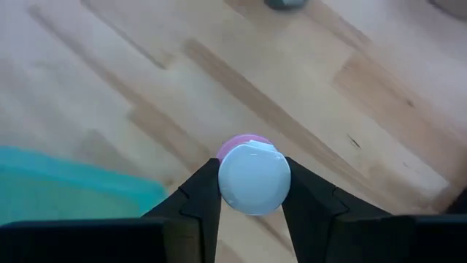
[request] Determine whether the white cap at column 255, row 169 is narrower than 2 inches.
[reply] yes
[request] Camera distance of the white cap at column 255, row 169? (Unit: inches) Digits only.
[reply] 3.4
